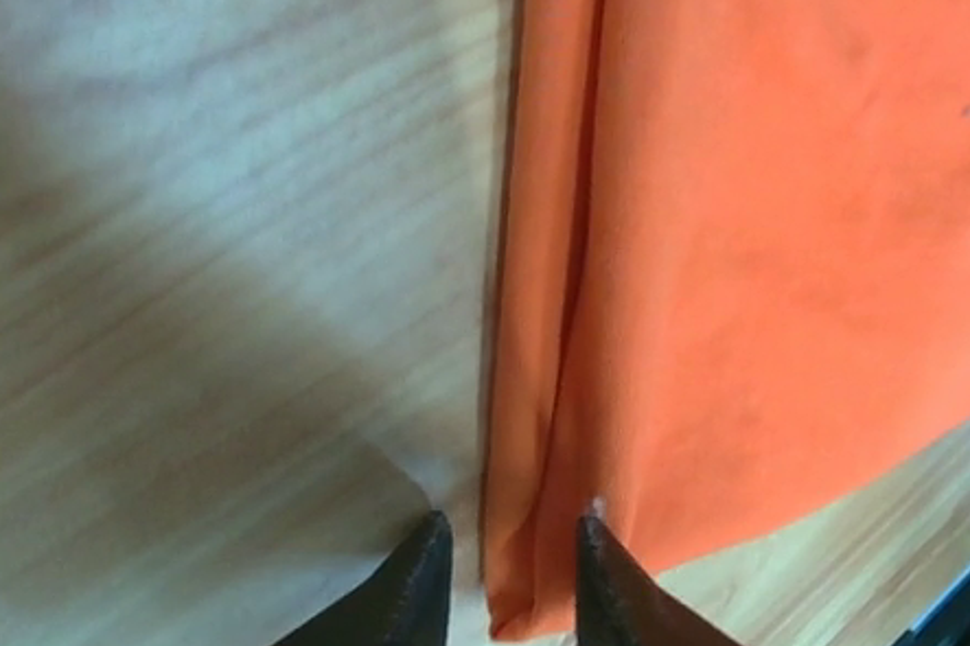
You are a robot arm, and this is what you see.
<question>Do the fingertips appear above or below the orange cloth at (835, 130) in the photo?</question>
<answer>Below</answer>
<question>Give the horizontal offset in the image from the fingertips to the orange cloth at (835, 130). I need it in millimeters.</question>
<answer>Right 58 millimeters</answer>
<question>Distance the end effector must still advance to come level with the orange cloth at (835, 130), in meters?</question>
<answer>0.059 meters</answer>
